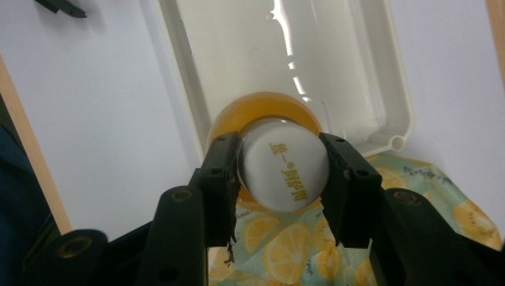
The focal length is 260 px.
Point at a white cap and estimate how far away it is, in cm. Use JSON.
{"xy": [282, 159], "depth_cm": 9.1}
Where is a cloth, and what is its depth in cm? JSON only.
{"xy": [288, 254], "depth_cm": 19.1}
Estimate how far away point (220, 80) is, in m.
0.260
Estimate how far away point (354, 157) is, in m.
0.088
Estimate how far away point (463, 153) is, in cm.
30.0
